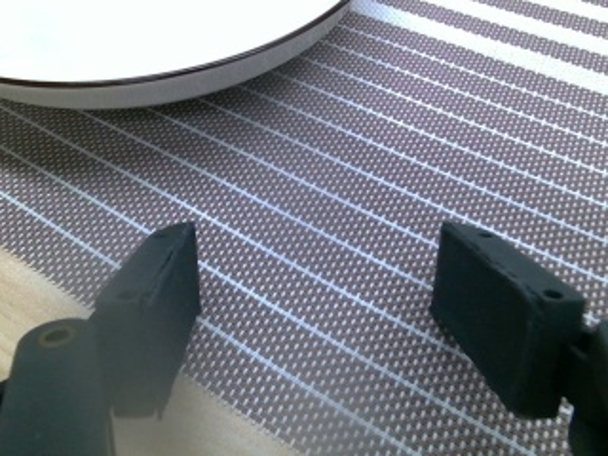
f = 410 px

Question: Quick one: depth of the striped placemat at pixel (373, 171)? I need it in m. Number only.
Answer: 0.131

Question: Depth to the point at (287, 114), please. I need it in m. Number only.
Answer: 0.142

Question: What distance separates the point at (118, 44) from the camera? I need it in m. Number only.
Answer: 0.150

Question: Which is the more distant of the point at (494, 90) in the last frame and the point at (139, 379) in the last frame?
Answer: point at (494, 90) in the last frame

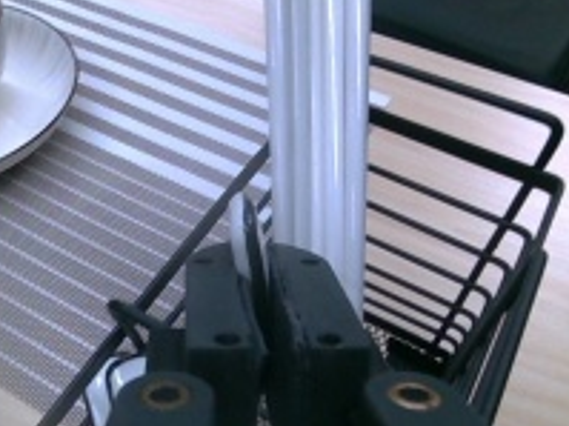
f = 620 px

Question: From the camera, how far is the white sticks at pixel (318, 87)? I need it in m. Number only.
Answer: 0.190

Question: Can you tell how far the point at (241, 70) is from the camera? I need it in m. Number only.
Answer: 0.444

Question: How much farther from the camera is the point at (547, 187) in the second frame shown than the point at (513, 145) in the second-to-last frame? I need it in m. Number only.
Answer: 0.056

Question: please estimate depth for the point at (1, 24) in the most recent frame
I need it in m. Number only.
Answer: 0.328

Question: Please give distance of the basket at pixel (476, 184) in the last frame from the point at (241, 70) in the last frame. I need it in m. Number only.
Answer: 0.174

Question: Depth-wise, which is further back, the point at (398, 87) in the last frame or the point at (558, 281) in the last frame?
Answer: point at (398, 87) in the last frame

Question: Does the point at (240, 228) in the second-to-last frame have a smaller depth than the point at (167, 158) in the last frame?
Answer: yes

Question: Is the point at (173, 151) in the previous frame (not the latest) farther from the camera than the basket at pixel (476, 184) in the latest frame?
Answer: no

